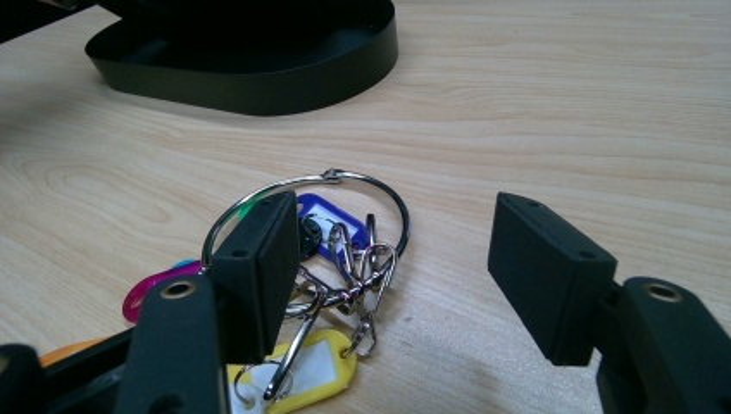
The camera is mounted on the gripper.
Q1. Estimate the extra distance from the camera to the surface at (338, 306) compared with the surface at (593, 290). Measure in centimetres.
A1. about 6 centimetres

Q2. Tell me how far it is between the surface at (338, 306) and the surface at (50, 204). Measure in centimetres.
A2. about 20 centimetres

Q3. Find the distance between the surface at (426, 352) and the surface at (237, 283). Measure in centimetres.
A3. about 8 centimetres

